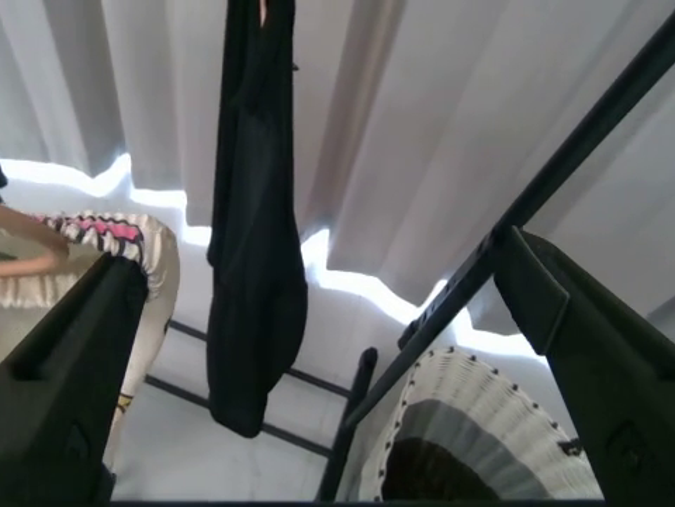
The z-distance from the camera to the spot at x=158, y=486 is 36.0 in.
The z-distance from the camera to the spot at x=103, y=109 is 45.0 in.
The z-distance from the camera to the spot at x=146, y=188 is 50.2 in.
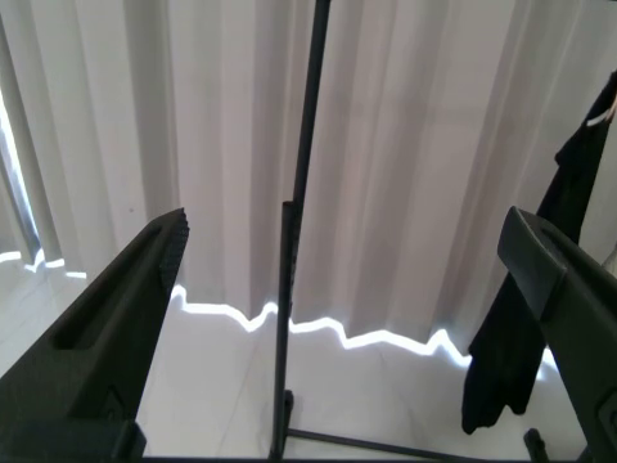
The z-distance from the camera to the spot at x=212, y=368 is 51.8 in.
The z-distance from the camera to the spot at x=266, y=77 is 42.8 in.
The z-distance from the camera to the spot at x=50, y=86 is 45.2 in.
